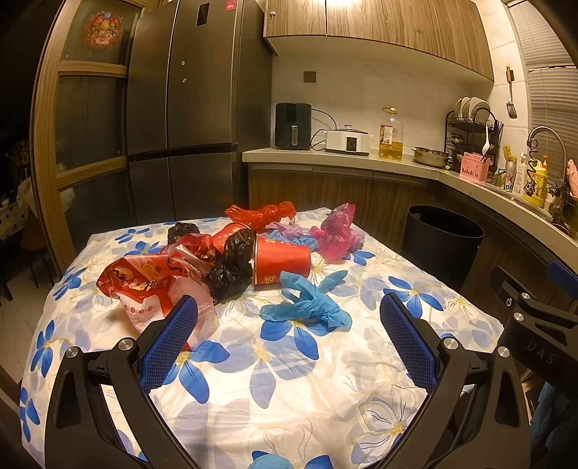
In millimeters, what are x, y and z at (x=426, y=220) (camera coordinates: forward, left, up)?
(582, -419, 47)

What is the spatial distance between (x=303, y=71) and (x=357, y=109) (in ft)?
1.557

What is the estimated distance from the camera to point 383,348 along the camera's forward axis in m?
0.236

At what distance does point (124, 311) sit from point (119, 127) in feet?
4.423

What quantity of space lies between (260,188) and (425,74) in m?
1.495

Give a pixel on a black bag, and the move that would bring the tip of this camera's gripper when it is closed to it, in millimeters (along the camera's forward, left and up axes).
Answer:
[231,267], offset (176, 79, -9)

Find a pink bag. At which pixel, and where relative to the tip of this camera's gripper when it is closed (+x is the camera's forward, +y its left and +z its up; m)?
(336,235), offset (0.273, -0.089, 0.037)

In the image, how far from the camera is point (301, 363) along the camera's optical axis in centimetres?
21.7

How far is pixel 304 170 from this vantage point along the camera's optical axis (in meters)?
1.033

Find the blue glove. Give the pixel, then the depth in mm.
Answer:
(307, 307), 268 mm

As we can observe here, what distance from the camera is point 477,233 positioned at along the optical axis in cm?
43.7

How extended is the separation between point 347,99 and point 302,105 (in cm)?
37.5

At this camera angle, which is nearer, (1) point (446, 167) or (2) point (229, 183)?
(2) point (229, 183)

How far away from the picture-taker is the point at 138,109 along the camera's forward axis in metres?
0.872

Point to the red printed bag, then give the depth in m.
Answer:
(145, 285), 0.219 m

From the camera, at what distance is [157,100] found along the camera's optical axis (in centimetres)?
83.9

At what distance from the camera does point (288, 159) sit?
39.70 inches

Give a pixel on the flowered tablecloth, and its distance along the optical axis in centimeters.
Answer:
(289, 390), 18.5 centimeters

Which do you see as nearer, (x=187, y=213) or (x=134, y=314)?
(x=134, y=314)

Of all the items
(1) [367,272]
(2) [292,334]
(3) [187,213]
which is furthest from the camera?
(3) [187,213]

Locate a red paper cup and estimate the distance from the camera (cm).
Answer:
(282, 260), 32.6 cm

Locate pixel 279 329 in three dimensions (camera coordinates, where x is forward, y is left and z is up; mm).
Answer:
(260, 11, -116)

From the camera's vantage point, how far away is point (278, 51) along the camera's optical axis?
114.6cm
